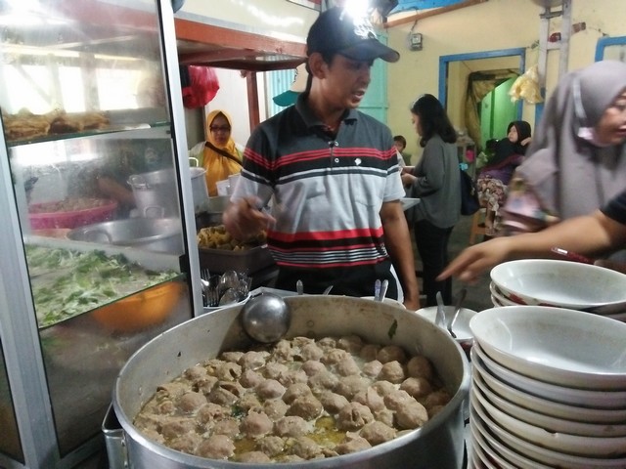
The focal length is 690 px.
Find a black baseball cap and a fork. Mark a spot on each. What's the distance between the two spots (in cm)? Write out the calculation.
Black baseball cap: pixel (347, 37), depth: about 175.2 cm
Fork: pixel (209, 288), depth: about 197.5 cm
Difference in the image plane: about 75.6 cm
Depth difference = 197.5 - 175.2 = 22.3 cm
Total distance = sqrt(difference in the image plane^2 + depth difference^2) = sqrt(75.6^2 + 22.3^2) = 78.8 cm
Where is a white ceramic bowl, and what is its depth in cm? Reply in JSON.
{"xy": [458, 324], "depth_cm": 167.7}
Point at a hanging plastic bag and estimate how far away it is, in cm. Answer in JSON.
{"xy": [198, 85], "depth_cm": 356.5}
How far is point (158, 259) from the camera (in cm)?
170.1
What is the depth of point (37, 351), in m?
1.352
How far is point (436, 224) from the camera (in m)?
3.421
